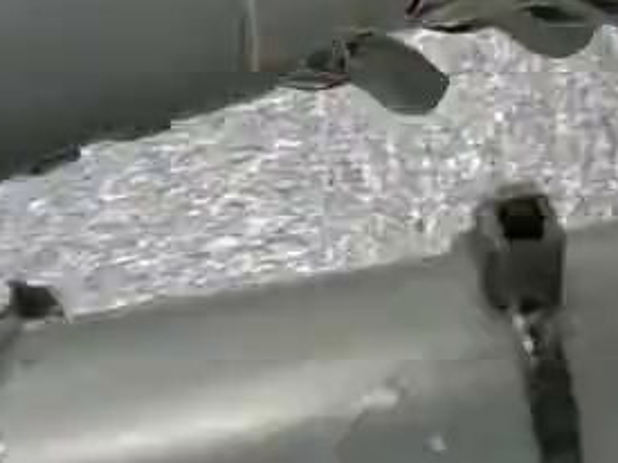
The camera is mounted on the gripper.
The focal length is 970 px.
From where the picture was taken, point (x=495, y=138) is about 71cm away.
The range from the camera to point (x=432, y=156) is 74cm.
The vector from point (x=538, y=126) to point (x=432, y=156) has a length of 9cm.
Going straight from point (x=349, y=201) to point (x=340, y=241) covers 3cm.
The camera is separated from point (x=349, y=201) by 79cm.
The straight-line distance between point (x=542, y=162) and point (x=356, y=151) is 16cm.
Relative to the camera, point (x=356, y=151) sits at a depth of 79cm.
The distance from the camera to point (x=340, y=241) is 79cm.
